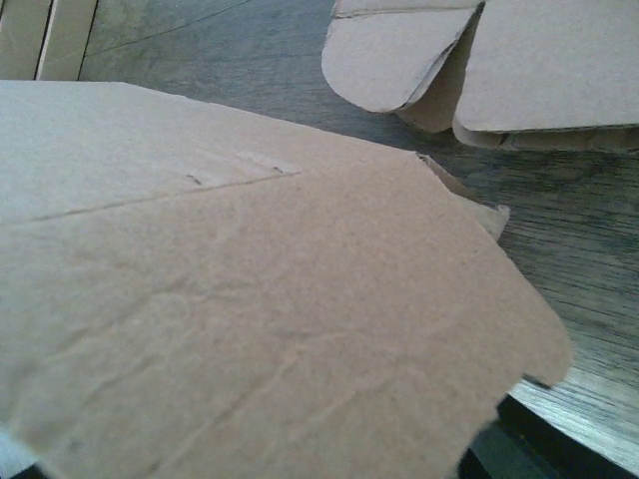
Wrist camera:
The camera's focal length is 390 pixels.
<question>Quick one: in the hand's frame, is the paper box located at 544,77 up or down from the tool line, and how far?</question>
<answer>up 6.7 centimetres</answer>
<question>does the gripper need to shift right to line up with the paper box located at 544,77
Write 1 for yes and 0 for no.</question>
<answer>1</answer>
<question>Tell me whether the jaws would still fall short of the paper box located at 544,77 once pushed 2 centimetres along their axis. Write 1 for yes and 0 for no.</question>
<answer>1</answer>
